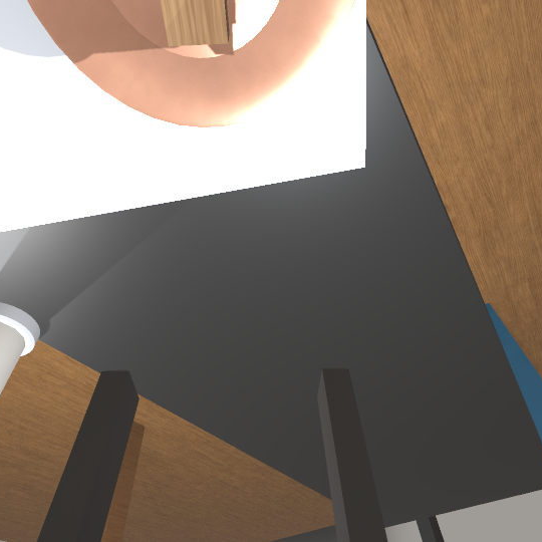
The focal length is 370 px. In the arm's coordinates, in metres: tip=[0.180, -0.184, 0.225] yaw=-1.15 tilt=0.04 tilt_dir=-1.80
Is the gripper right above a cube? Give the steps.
Cube: at (196, 22)
Where the gripper would land: (235, 120)
Gap right in the image ≈ -0.022 m
Gap up in the image ≈ 0.072 m
Image right, in the arm's axes = (cos(yaw), sin(yaw)) = (cos(-1.15), sin(-1.15)) = (0.408, -0.913)
Image up, in the arm's axes = (-sin(yaw), cos(yaw)) = (0.913, 0.408)
Move = gap right · image right + gap up · image up = -0.022 · (0.408, -0.913) + 0.072 · (0.913, 0.408) = (0.057, 0.049) m
Goal = tip + move = (0.180, -0.184) + (0.057, 0.049) = (0.237, -0.135) m
Length of the move = √(0.057² + 0.049²) = 0.075 m
Lined up (within 0.02 m)? 0.075 ≥ 0.02, so no
